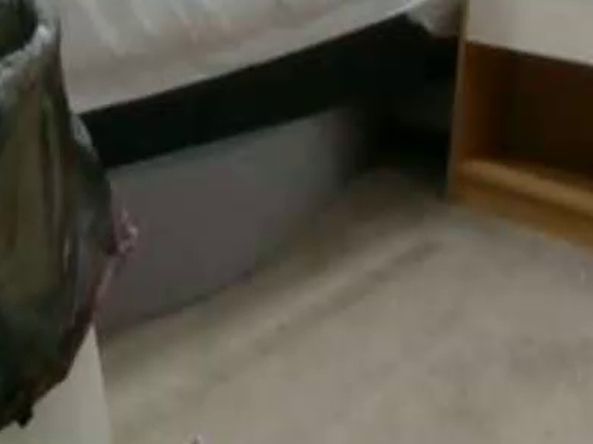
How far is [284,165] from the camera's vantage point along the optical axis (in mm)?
1275

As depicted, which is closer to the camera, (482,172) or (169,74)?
(169,74)

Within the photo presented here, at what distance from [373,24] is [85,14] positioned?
1.966 feet

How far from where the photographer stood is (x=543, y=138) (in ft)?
5.325

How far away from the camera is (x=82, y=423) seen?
497 millimetres

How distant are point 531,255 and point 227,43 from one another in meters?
0.679

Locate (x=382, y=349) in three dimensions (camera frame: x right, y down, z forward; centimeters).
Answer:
(12.0, 13.4, 105.9)

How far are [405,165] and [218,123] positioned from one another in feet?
2.455

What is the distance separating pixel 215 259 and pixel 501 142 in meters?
0.796

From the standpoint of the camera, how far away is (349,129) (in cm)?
153.6

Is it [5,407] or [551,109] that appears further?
[551,109]

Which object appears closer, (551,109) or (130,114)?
(130,114)

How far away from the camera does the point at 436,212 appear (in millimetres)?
1527

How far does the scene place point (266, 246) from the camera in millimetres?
1262

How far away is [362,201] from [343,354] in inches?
20.99

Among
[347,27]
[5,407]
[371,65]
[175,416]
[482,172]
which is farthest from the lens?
[482,172]

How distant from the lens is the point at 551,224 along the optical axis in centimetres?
147.7

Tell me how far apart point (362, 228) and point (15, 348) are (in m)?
1.045

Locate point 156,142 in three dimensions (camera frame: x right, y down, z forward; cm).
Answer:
(-19.8, -8.5, 101.4)

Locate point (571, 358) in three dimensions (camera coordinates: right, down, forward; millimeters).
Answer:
(390, 144, 1077)

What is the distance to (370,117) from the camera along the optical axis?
5.422 ft

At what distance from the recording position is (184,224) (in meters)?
1.086

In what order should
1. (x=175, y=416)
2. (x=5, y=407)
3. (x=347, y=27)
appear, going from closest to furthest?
1. (x=5, y=407)
2. (x=175, y=416)
3. (x=347, y=27)
